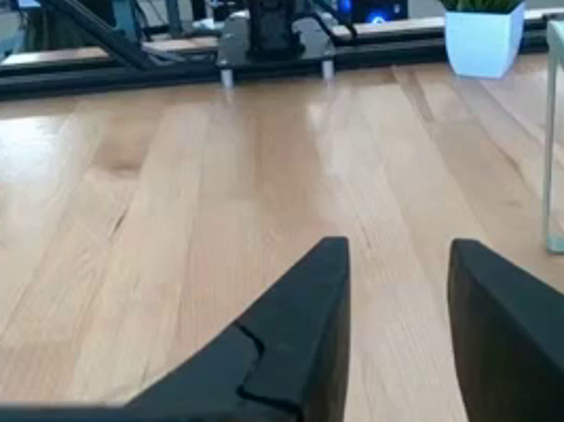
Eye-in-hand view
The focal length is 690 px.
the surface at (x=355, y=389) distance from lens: 324 millimeters
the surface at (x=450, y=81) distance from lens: 672 millimeters
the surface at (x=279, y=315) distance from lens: 78 millimeters
